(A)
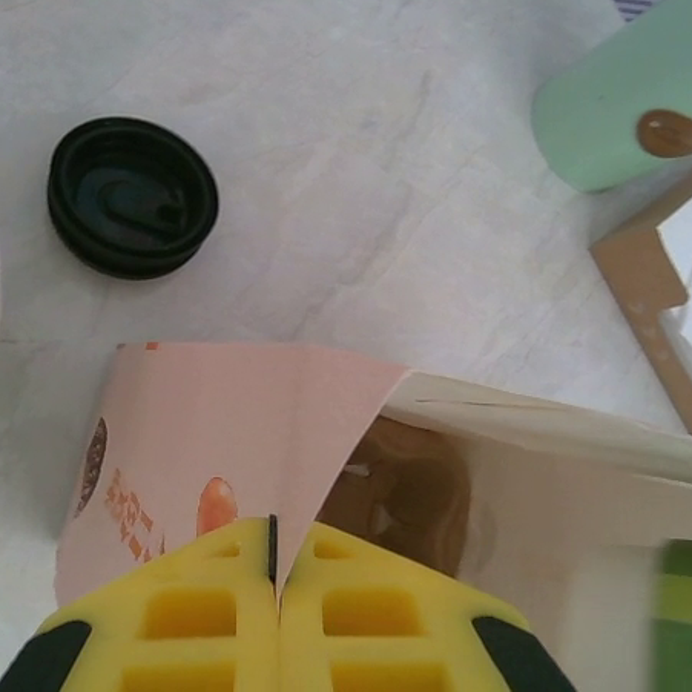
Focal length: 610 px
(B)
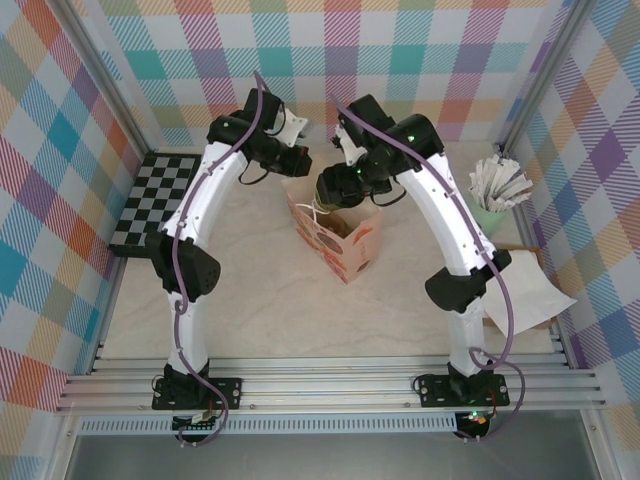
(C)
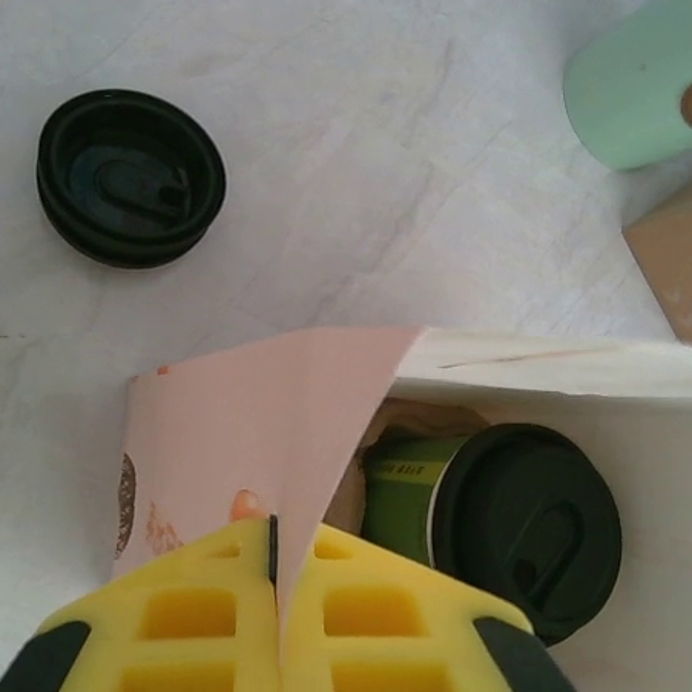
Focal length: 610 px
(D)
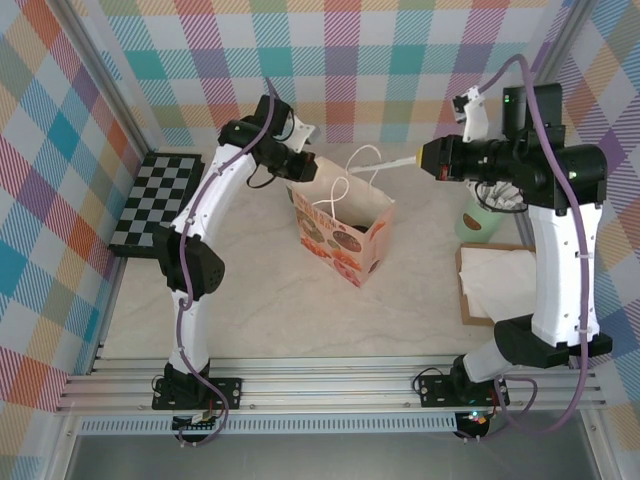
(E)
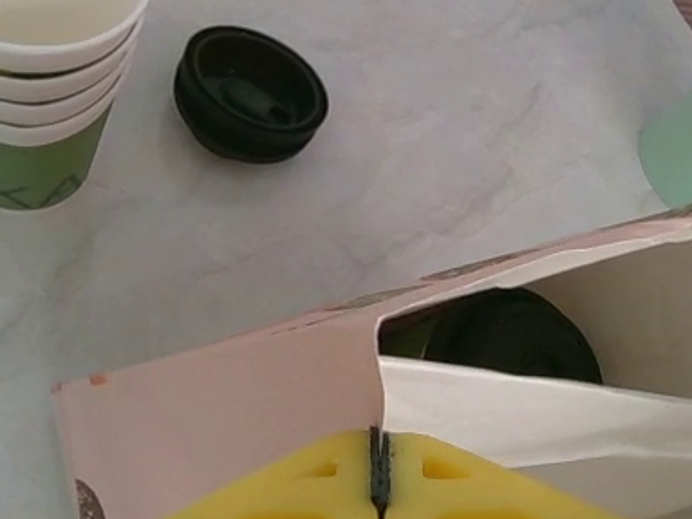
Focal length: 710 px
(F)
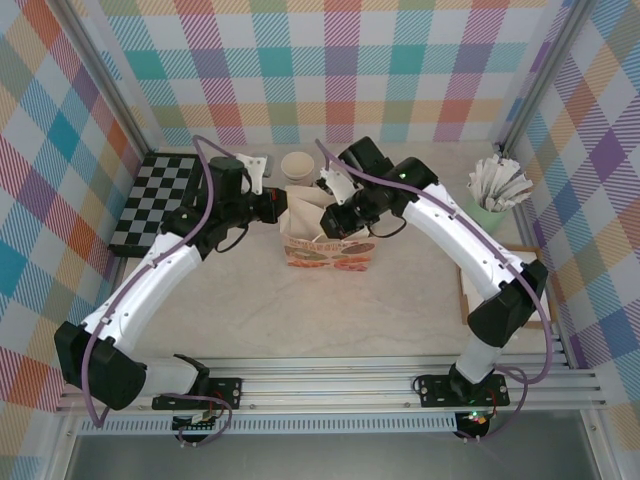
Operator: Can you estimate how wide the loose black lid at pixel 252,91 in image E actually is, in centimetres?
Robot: 8.6
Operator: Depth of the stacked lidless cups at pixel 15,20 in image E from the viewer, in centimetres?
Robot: 32.2
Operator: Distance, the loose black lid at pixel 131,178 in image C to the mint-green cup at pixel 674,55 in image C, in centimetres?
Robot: 34.0
